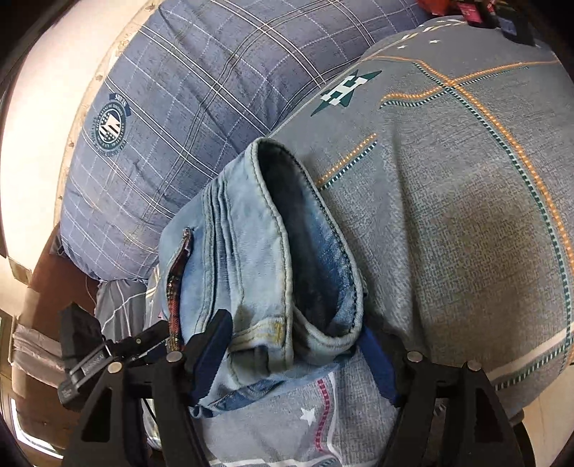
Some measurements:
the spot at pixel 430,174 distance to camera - 4.6 in
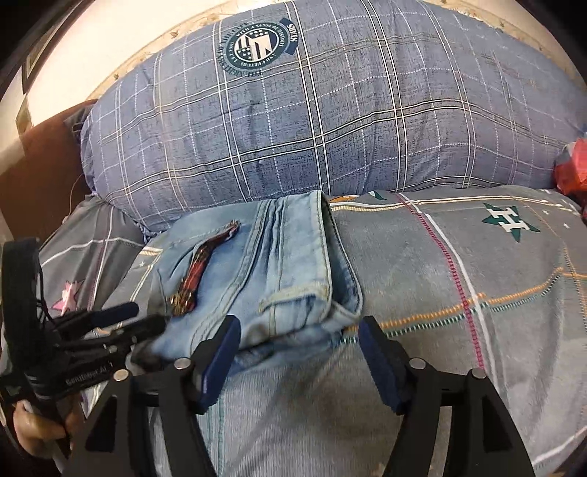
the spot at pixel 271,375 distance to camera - 6.6 in
